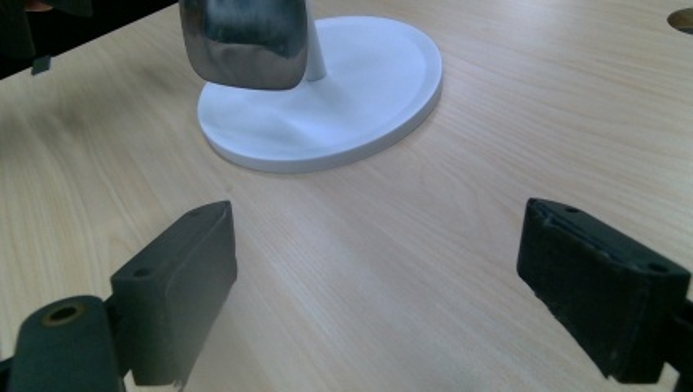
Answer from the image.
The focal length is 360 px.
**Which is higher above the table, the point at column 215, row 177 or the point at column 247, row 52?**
The point at column 247, row 52 is higher.

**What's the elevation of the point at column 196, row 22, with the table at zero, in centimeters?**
It's 9.0 cm up.

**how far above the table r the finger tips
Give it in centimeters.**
I'd estimate 8.0 cm.

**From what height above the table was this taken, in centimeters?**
The camera is at 17.0 cm.

